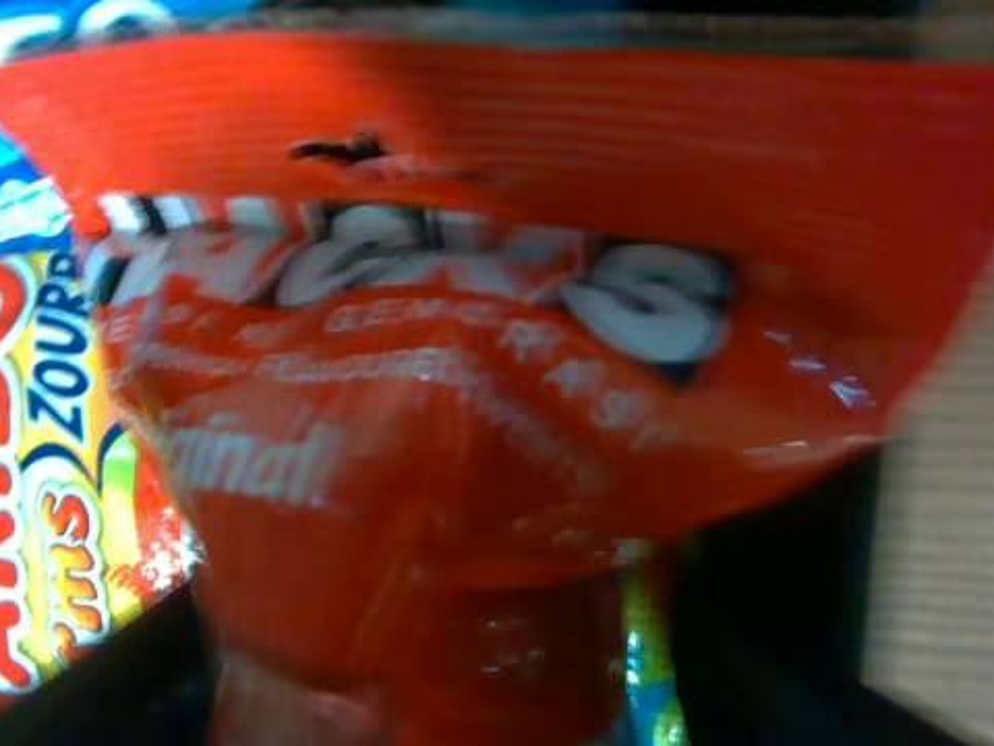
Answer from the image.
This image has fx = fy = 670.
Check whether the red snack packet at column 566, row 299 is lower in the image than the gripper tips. No
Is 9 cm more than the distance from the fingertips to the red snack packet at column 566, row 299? Yes
